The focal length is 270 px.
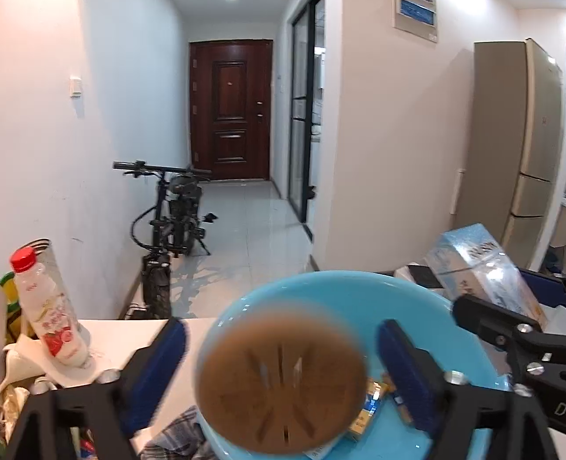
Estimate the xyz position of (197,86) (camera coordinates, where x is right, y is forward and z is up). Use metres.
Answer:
(-1.158, 3.229, 1.991)

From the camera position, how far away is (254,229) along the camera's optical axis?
2467mm

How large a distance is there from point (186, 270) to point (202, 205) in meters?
1.37

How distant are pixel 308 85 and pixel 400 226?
1398mm

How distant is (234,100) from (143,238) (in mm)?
2561

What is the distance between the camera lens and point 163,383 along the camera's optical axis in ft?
0.25

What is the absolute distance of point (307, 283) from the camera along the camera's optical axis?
333 millimetres

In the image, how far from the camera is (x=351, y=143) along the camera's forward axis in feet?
4.48

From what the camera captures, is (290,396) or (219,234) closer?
(290,396)

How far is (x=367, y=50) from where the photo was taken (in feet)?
3.78

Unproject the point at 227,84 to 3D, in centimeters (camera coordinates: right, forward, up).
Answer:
(-75.4, 328.9, 201.2)

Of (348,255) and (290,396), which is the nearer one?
(290,396)

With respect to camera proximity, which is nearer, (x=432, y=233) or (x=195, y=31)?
(x=432, y=233)

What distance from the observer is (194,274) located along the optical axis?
1774 millimetres

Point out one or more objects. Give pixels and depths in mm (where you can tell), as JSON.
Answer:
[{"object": "bicycle", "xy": [169, 226]}, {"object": "blue basin", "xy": [449, 332], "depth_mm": 262}, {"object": "red-capped drink bottle", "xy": [50, 310]}, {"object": "brown slotted disc", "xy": [281, 379], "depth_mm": 92}]

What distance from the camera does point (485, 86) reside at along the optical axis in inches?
44.79

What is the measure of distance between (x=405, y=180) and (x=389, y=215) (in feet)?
0.77

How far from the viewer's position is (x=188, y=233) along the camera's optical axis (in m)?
1.74
